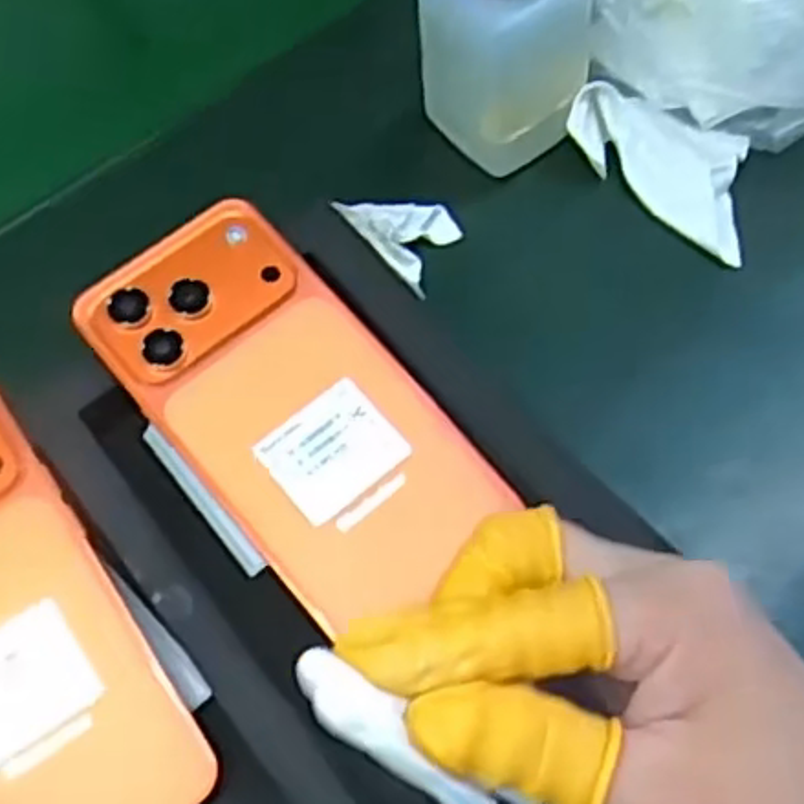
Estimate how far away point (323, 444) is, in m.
0.35
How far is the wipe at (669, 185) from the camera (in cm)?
42.9
